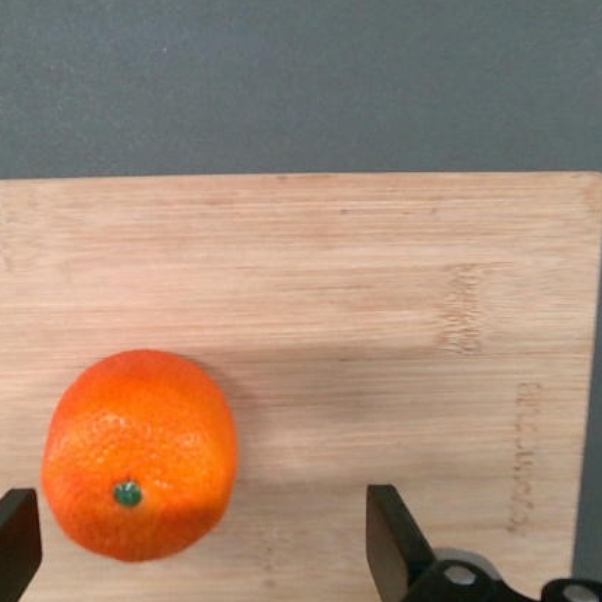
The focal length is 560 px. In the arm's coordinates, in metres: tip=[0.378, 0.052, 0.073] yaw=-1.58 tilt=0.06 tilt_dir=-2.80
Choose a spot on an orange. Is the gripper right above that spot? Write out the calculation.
Orange: pixel (141, 453)
Spot straight below the gripper: (207, 499)
Error right in the picture ≈ -0.020 m
Error up in the picture ≈ 0.017 m
Picture right, in the arm's axes = (cos(yaw), sin(yaw)) = (cos(-1.58), sin(-1.58)) = (-0.009, -1.000)
Picture up, in the arm's axes = (-sin(yaw), cos(yaw)) = (1.000, -0.009)
Move = error right · picture right + error up · picture up = -0.020 · (-0.009, -1.000) + 0.017 · (1.000, -0.009) = (0.017, 0.020) m
Goal = tip + move = (0.378, 0.052) + (0.017, 0.020) = (0.395, 0.072) m
Length of the move = √(0.017² + 0.020²) = 0.026 m
Lined up (within 0.02 m)? 0.026 ≥ 0.02, so no
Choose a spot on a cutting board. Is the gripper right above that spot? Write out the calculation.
Cutting board: pixel (391, 326)
Spot straight below the gripper: (207, 499)
Error right in the picture ≈ 0.073 m
Error up in the picture ≈ 0.046 m
Picture right, in the arm's axes = (cos(yaw), sin(yaw)) = (cos(-1.58), sin(-1.58)) = (-0.009, -1.000)
Picture up, in the arm's axes = (-sin(yaw), cos(yaw)) = (1.000, -0.009)
Move = error right · picture right + error up · picture up = 0.073 · (-0.009, -1.000) + 0.046 · (1.000, -0.009) = (0.045, -0.073) m
Goal = tip + move = (0.378, 0.052) + (0.045, -0.073) = (0.423, -0.021) m
Length of the move = √(0.045² + (-0.073)²) = 0.086 m
Lined up (within 0.02 m)? 0.086 ≥ 0.02, so no
